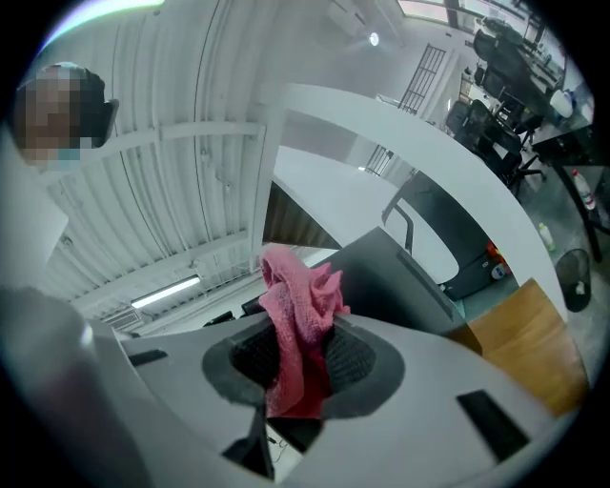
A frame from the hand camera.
The spot at <244, 249> — depth? (Unit: m)
2.9 m from the camera.
From the camera's point of view, which is nearer: the spot at <193, 217> or the spot at <227, 216>?
the spot at <193, 217>
The spot at <370, 214> — depth? (Unit: m)
Around 1.8 m.
Estimate how far from the lens the spot at <233, 308> is. (Unit: m)
Around 3.0 m.
If you measured from the camera, would the spot at <325, 193> or the spot at <230, 139> be closer?
The spot at <230, 139> is closest.
Compute the norm of the vector from the spot at <233, 308> to the spot at <370, 214>. (Unit: m)
Roughly 3.4 m in a straight line.
Estimate the real-world distance between the spot at <244, 249> and the spot at <227, 216>. (Unit: m)
My estimate is 1.0 m.
Between the spot at <230, 139> and the spot at <193, 217>, what's the distance? (Unit: m)
approx 1.1 m
